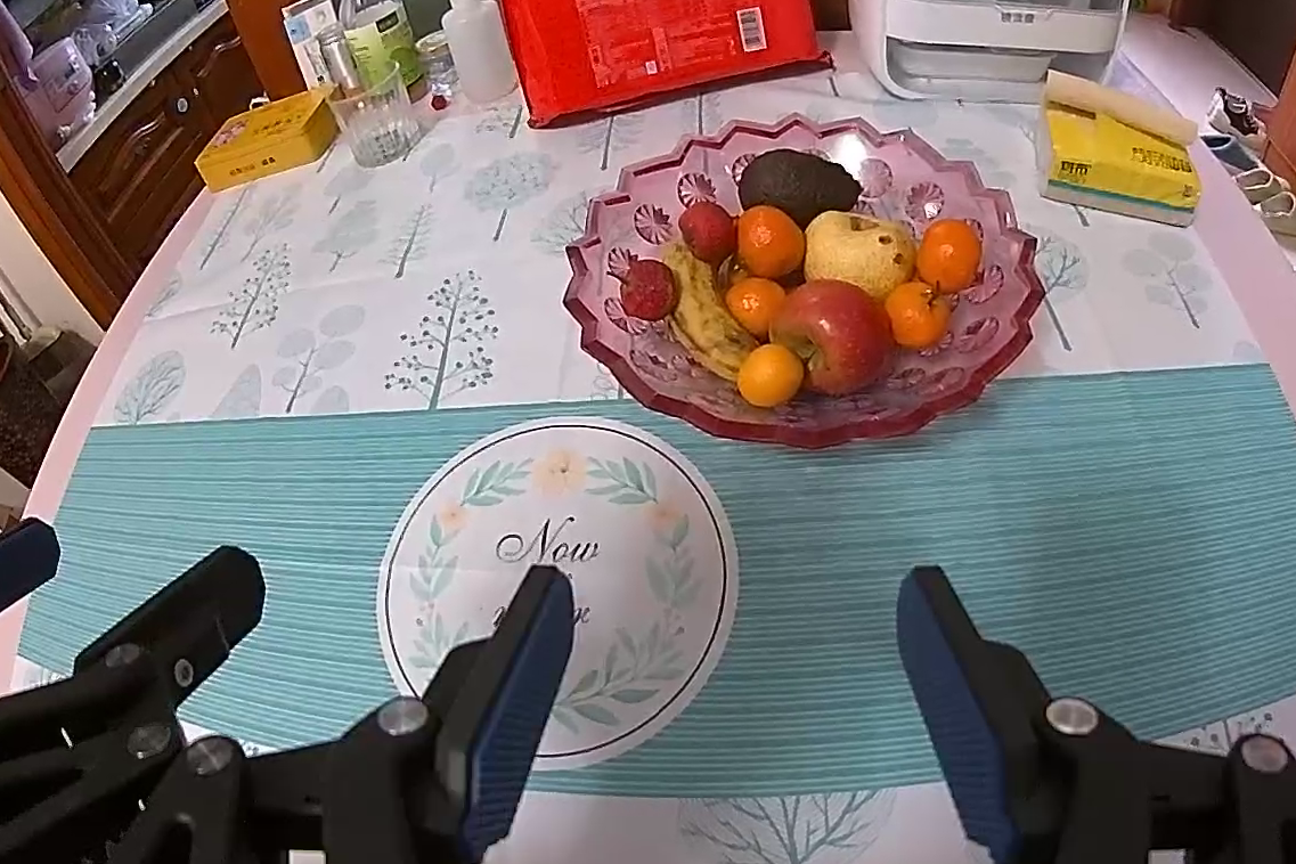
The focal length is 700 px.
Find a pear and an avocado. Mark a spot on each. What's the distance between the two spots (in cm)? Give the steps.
Pear: at (861, 246), depth ≈ 39.7 cm
Avocado: at (798, 186), depth ≈ 42.4 cm
Difference in the image plane ≈ 5.6 cm
Depth difference = 42.4 - 39.7 = 2.7 cm
Straight-line distance = √(difference in the image plane² + depth difference²) = √(5.6² + 2.7²) = 6.2 cm
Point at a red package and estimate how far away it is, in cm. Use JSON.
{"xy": [658, 18], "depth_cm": 55.8}
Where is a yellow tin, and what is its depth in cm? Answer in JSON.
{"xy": [267, 140], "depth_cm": 61.1}
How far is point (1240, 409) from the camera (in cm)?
38.0
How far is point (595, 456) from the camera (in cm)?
39.7
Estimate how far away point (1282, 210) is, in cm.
153.5
